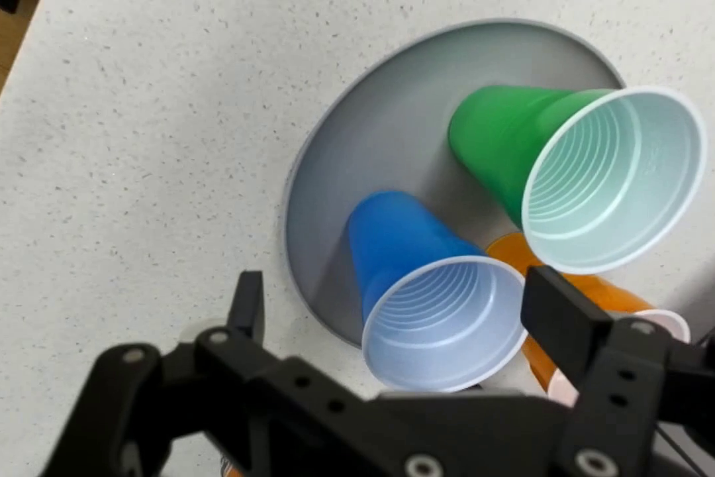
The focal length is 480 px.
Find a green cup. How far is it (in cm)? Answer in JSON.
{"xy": [588, 158], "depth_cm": 28.5}
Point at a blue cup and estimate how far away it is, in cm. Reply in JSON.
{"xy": [441, 292], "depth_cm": 30.2}
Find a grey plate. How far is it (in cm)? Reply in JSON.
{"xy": [376, 146], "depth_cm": 32.4}
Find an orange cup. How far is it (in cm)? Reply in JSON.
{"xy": [508, 249], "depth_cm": 37.4}
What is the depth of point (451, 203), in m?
0.355
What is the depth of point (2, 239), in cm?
31.6
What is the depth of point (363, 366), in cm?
42.7
